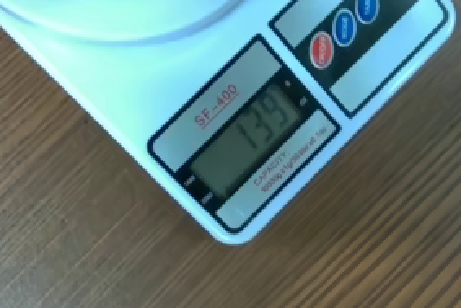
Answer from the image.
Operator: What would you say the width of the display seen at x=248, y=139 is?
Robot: ~20 millimeters.
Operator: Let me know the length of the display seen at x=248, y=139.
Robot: ~50 millimeters.
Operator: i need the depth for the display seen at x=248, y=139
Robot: ~227 millimeters.
